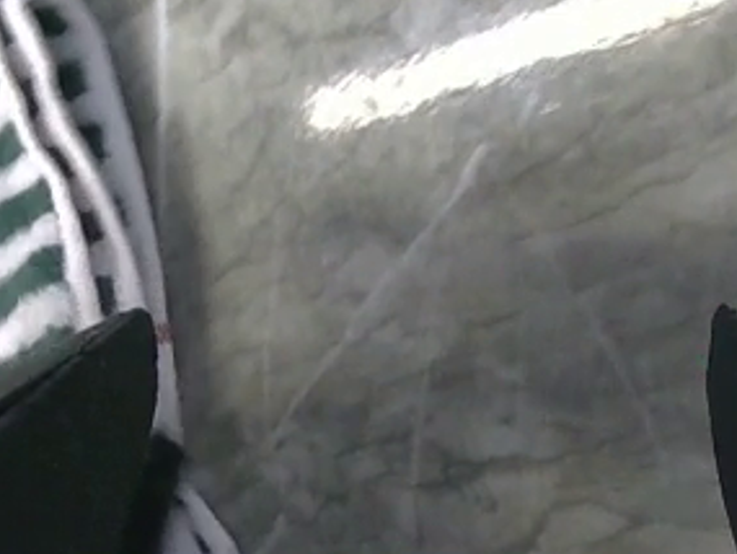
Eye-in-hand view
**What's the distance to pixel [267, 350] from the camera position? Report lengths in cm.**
23.5

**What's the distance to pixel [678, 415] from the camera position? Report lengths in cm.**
18.1

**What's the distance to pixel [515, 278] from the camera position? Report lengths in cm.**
19.4

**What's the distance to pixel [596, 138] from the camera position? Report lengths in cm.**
17.8

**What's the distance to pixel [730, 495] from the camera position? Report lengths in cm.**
13.5

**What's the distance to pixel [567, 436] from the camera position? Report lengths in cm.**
19.6

